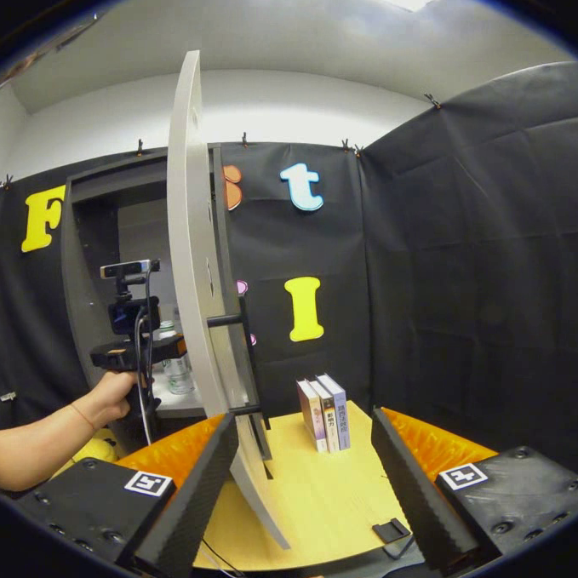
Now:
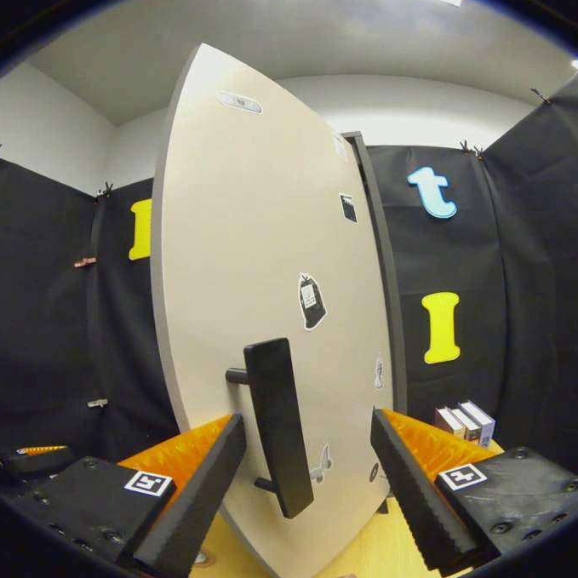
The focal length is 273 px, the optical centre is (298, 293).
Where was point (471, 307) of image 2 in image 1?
[333, 290]
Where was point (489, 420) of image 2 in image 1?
[340, 390]
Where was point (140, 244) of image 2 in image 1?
[33, 236]
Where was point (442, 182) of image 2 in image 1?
[313, 178]
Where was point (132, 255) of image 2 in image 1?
[24, 248]
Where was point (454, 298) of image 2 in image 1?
[315, 282]
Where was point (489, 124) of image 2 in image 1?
[381, 123]
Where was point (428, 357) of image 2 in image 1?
[293, 336]
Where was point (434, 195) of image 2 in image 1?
[303, 189]
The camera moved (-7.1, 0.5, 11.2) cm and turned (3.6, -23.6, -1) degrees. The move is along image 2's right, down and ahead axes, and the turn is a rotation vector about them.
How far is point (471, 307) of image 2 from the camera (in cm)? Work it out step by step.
Match in image 1: (333, 290)
Lens distortion: too large to triangulate
Estimated depth ≈ 94.7 cm
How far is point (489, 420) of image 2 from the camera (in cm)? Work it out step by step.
Match in image 1: (340, 390)
Lens distortion: too large to triangulate
Estimated depth ≈ 44.3 cm
